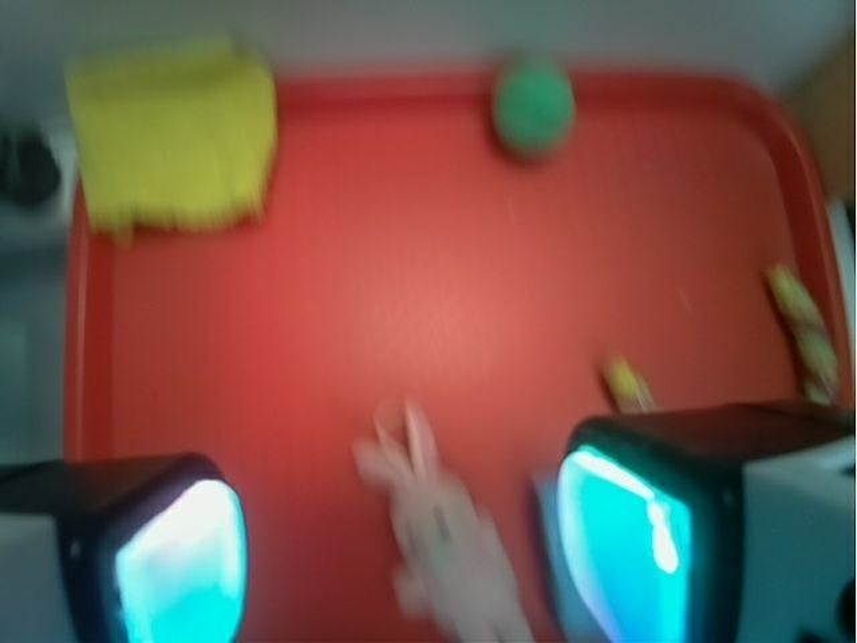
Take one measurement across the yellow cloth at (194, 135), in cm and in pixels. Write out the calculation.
True size ≈ 10.2 cm
Opposite edges: (78, 154), (276, 122)
Size in the image = √((276 - 78)² + (154 - 122)²) = 201 px
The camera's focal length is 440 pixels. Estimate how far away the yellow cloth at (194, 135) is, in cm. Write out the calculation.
Depth = focal length × true size / size in the image = 440 × 10.2 / 201 = 22.3 cm
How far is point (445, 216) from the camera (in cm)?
23.2
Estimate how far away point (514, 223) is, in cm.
23.2
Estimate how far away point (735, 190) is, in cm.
23.6
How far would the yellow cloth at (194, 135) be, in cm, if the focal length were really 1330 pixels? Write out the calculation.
Depth = focal length × true size / size in the image = 1330 × 10.2 / 201 = 67.5 cm
